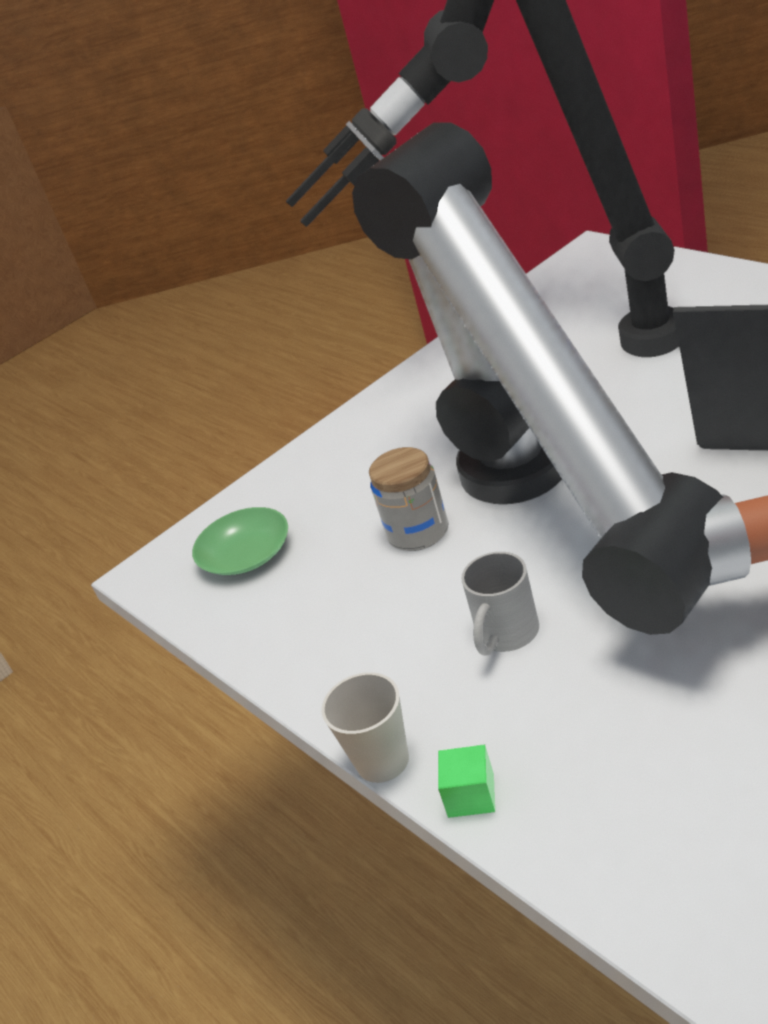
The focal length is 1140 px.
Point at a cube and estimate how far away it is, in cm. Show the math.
Pixel: (466, 781)
Edge pixels: (461, 747), (470, 814)
Span in pixels = √((470 - 461)² + (814 - 747)²) = 68 px
Actual span ≈ 6.0 cm
Distance = focal length · actual span / span in pixels = 1140 · 6.0 / 68 = 100.6 cm
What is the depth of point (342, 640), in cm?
125.7
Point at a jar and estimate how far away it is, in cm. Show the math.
Pixel: (408, 499)
Edge pixels: (392, 449), (424, 548)
Span in pixels = √((424 - 392)² + (548 - 449)²) = 104 px
Actual span ≈ 12.1 cm
Distance = focal length · actual span / span in pixels = 1140 · 12.1 / 104 = 132.6 cm
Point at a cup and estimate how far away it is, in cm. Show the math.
Pixel: (364, 710)
Edge pixels: (355, 674), (373, 782)
Span in pixels = √((373 - 355)² + (782 - 674)²) = 109 px
Actual span ≈ 10.4 cm
Distance = focal length · actual span / span in pixels = 1140 · 10.4 / 109 = 108.8 cm
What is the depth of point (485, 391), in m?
1.290
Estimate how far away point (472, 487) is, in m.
1.381
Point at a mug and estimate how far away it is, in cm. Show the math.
Pixel: (502, 611)
Edge pixels: (490, 552), (510, 650)
Span in pixels = √((510 - 490)² + (650 - 552)²) = 100 px
Actual span ≈ 10.3 cm
Distance = focal length · actual span / span in pixels = 1140 · 10.3 / 100 = 117.4 cm
